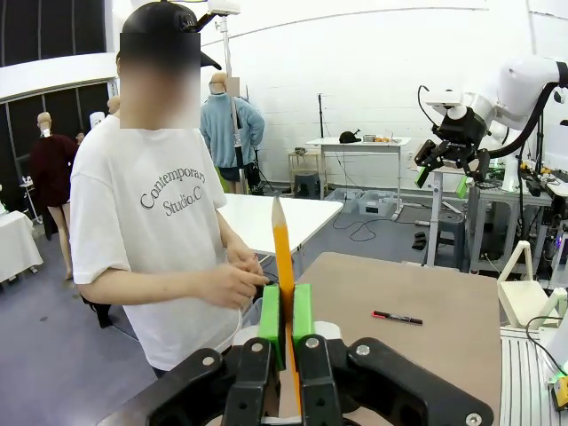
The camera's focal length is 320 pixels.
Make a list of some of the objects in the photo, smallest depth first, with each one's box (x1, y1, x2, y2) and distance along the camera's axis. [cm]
- black cap: [119, 0, 221, 70]; 45.7 cm
- white table: [495, 327, 568, 426]; 55.4 cm
- white folding chair: [497, 241, 567, 329]; 98.5 cm
- white table: [219, 194, 343, 272]; 151.3 cm
- dark red sweater: [30, 134, 78, 207]; 221.9 cm
- mannequin: [30, 112, 77, 280]; 222.4 cm
- light blue jacket: [201, 94, 264, 168]; 267.2 cm
- white table: [0, 211, 43, 282]; 273.1 cm
- black cap: [339, 131, 361, 144]; 334.1 cm
- white table: [306, 137, 411, 220]; 339.2 cm
- clear plastic bin: [359, 190, 397, 217]; 373.1 cm
- clear plastic bin: [326, 188, 364, 213]; 404.1 cm

